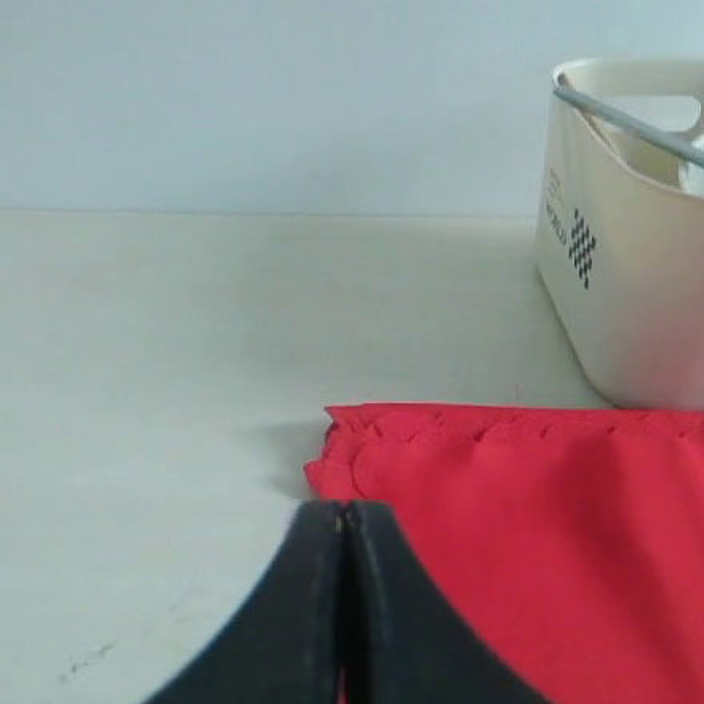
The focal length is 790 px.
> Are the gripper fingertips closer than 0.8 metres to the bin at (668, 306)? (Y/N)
Y.
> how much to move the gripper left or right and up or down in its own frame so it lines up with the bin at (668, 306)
Right by 0.166 metres, then down by 0.051 metres.
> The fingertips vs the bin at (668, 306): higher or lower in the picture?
Lower.
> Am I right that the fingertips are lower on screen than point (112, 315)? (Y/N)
Y.
